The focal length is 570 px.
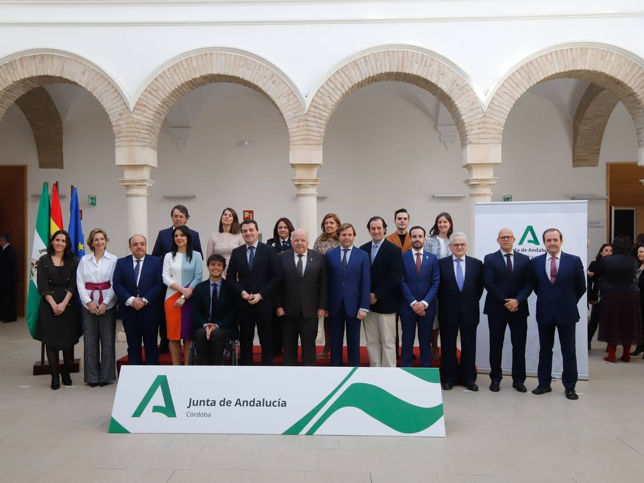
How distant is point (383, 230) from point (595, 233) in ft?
21.8

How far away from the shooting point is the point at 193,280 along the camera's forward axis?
5506 mm

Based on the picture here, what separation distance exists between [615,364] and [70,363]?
241 inches

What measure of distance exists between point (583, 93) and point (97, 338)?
29.0ft

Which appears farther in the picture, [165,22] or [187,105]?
[187,105]

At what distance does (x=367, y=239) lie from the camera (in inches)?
413

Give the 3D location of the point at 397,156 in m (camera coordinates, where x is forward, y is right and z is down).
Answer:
(10.48, 1.39, -1.57)

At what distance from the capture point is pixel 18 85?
25.7 ft

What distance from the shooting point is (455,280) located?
17.4 feet

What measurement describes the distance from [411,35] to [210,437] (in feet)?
19.1

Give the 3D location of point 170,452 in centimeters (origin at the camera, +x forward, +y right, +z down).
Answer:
(381, -102, 143)

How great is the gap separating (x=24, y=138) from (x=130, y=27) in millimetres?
4134

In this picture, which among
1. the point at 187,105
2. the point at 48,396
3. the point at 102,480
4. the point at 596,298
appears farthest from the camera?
the point at 187,105

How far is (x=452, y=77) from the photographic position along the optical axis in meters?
7.57

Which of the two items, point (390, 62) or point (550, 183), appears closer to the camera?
point (390, 62)

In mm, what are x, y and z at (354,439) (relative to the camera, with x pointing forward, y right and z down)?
(4073, 232, 1421)

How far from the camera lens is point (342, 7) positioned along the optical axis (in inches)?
301

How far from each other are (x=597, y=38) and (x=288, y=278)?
5.46 metres

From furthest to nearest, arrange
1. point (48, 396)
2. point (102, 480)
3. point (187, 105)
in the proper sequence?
1. point (187, 105)
2. point (48, 396)
3. point (102, 480)

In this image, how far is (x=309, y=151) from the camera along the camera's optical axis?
7.62m

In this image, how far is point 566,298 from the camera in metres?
5.17

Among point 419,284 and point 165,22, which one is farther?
point 165,22

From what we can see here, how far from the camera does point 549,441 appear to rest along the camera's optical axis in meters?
4.12
